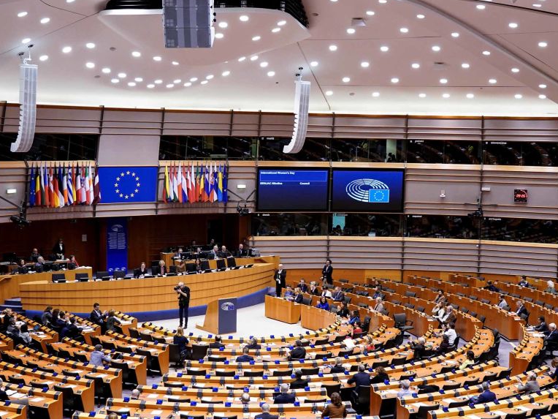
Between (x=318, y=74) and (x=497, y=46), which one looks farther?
(x=318, y=74)

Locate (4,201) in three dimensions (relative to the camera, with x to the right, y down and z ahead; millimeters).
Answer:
(-9145, -259, 25307)

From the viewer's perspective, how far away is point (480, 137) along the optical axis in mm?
30105

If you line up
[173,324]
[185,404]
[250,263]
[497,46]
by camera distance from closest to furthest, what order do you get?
[185,404]
[497,46]
[173,324]
[250,263]

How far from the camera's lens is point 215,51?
20.2m

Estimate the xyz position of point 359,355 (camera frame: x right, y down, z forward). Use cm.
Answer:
(188, 340, 1740)

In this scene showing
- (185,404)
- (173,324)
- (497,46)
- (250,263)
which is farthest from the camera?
(250,263)

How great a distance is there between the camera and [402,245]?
30.6m

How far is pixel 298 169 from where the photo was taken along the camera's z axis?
30034 mm

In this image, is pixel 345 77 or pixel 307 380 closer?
pixel 307 380

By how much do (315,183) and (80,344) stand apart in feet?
45.3

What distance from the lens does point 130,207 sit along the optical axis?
92.5ft

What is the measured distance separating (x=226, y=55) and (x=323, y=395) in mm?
10191

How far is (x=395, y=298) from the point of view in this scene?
2503 centimetres

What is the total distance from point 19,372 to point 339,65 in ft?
43.8

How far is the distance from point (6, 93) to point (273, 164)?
10257mm

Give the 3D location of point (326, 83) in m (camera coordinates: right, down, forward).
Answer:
(1.63, -4.33, 26.30)

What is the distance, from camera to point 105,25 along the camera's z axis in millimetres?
18395

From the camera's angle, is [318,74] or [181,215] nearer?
[318,74]

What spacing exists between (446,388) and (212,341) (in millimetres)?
6536

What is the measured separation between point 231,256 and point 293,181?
4.15 metres

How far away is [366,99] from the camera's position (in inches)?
1144

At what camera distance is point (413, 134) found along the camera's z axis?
3074 centimetres
